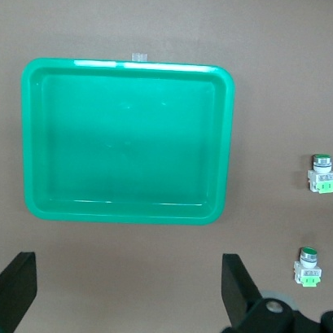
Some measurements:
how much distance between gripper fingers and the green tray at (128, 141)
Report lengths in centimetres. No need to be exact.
38 cm
